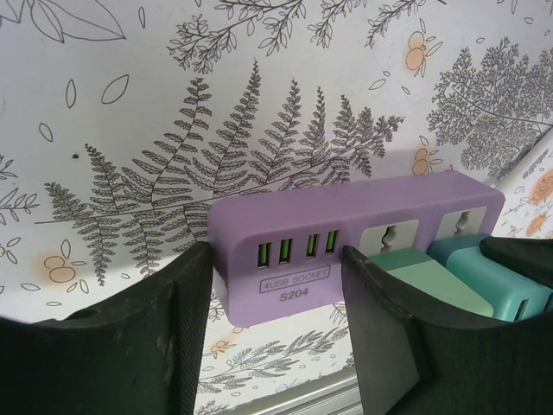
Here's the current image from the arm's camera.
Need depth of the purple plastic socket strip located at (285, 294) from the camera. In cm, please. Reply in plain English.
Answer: 14.7 cm.
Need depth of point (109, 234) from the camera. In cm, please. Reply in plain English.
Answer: 13.5 cm.
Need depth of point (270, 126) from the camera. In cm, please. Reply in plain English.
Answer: 14.2 cm.
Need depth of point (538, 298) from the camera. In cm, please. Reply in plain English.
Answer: 14.3 cm.
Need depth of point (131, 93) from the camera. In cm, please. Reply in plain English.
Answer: 11.6 cm.
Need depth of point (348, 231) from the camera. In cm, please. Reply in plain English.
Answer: 14.6 cm.
